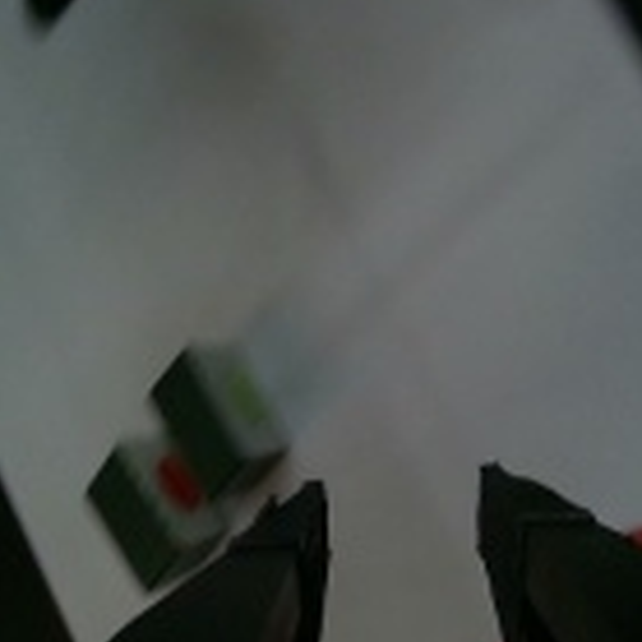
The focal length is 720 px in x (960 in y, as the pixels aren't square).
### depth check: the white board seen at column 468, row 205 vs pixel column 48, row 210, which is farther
pixel column 48, row 210

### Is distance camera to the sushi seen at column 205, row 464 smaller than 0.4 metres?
yes

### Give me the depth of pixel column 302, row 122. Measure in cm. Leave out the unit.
27.5

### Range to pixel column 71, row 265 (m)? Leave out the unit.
0.308

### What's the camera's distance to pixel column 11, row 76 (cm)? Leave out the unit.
32.3

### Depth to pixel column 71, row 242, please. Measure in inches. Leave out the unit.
12.1

